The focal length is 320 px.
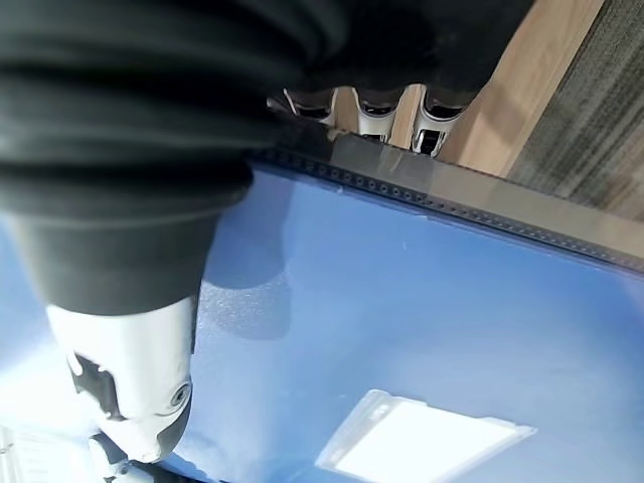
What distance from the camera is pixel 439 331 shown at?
0.131 m

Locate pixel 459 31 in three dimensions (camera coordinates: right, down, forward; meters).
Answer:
(0.036, -0.052, 0.074)

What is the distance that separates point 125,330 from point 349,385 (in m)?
0.109

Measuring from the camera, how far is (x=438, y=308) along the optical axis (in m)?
0.122

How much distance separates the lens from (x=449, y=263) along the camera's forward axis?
0.111 m

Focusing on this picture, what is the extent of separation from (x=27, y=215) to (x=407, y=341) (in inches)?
5.05

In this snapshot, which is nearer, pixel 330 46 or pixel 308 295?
pixel 330 46

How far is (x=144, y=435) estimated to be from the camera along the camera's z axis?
98 millimetres

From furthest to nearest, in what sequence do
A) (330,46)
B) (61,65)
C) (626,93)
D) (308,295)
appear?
(626,93) > (308,295) > (330,46) > (61,65)

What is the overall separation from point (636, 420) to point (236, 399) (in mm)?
185

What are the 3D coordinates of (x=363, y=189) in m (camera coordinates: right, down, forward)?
(0.016, -0.018, 0.087)

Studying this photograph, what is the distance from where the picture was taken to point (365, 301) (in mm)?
122

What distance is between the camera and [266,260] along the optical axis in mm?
113

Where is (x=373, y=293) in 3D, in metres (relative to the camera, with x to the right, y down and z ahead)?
(0.025, 0.014, 0.119)

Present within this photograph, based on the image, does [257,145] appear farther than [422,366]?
No

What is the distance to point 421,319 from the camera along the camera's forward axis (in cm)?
12.6

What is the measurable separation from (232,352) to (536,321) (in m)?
0.127

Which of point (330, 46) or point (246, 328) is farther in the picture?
point (246, 328)

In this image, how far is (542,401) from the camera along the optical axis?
0.488ft

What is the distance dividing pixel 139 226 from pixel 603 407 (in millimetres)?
198

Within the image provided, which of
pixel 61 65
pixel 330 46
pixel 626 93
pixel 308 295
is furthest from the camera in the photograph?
pixel 626 93

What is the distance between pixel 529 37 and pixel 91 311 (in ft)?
2.639

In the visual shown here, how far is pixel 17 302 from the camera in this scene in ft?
0.476
